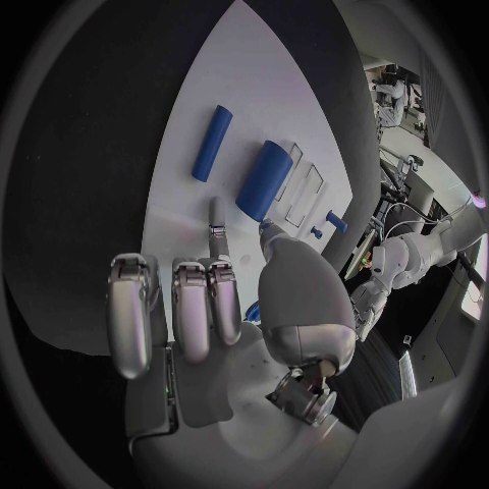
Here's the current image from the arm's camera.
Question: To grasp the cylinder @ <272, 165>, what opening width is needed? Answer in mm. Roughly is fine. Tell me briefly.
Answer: Best guess: 31 millimetres.

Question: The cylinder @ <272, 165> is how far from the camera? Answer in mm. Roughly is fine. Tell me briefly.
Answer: Somewhere near 114 millimetres.

